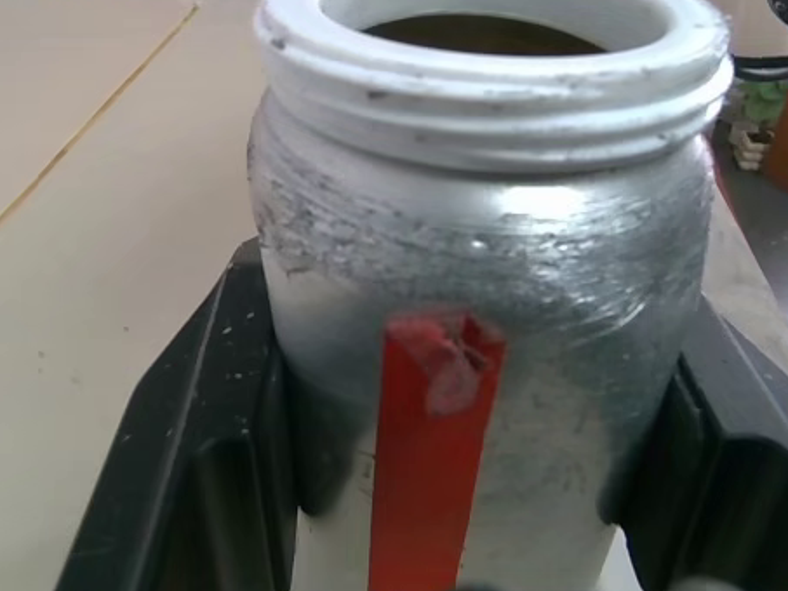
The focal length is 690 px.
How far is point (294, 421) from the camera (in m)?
0.069
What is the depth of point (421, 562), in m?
0.067
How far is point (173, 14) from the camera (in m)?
0.600
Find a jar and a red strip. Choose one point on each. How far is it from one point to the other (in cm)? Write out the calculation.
Jar: at (479, 152), depth: about 5.1 cm
Red strip: at (425, 539), depth: about 6.5 cm
Gap in the image plane: about 3.6 cm
Depth gap = 6.5 - 5.1 = 1.4 cm
Total distance = sqrt(gap in the image plane^2 + depth gap^2) = sqrt(3.6^2 + 1.4^2) = 3.9 cm
